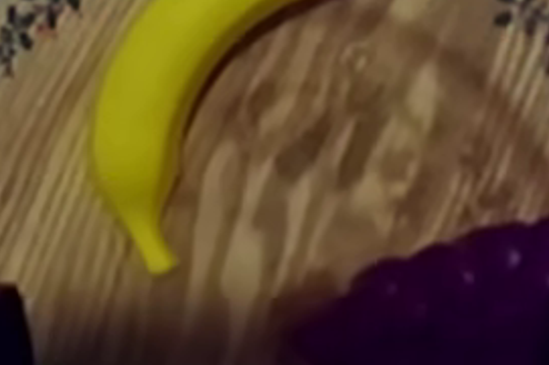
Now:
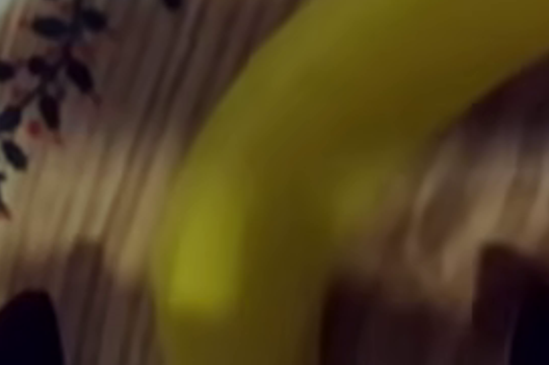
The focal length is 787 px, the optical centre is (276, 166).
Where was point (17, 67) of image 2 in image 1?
out of view
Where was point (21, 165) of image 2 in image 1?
[28, 46]
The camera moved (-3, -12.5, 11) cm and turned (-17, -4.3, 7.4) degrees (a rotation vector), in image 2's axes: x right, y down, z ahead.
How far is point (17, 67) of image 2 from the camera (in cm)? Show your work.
In image 1: out of view, so can't triangulate
Depth ~ 17.4 cm
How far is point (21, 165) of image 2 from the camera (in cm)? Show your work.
In image 1: (28, 46)
Lens distortion: too large to triangulate
Depth ~ 17.9 cm
